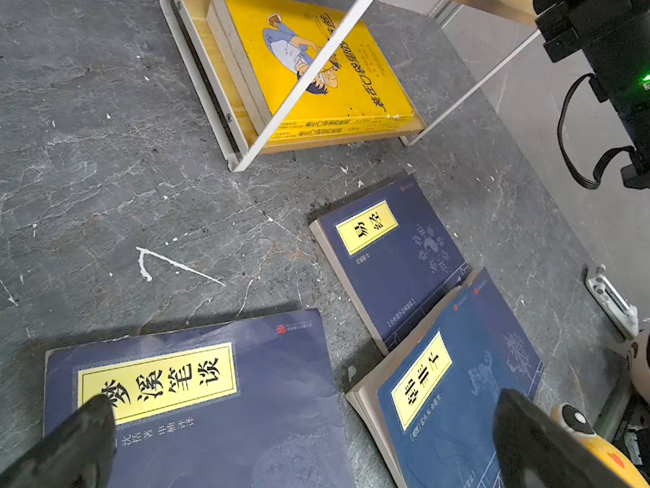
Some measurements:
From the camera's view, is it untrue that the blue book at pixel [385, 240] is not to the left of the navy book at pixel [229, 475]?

No.

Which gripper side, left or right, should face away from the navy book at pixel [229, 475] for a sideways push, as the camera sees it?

Right.

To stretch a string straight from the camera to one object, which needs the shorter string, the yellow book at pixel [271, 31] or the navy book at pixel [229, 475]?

The navy book.

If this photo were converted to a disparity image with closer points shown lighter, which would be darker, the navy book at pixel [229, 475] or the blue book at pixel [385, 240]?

The blue book.

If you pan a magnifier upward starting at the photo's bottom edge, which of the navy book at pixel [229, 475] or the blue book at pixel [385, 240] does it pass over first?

The navy book.

